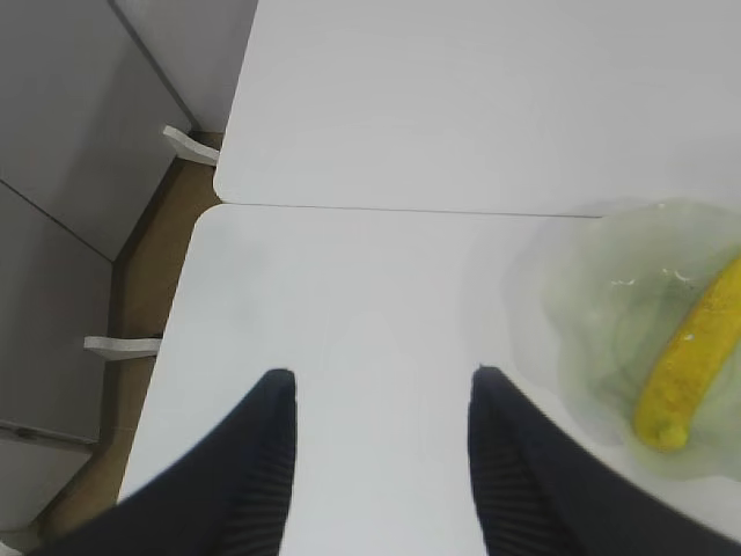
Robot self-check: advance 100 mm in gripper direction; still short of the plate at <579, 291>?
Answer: Yep.
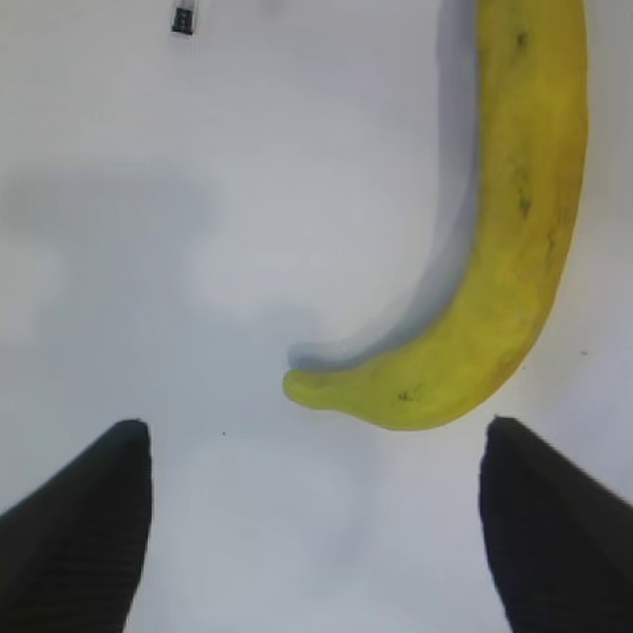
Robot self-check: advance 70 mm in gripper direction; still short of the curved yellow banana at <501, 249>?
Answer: Yep.
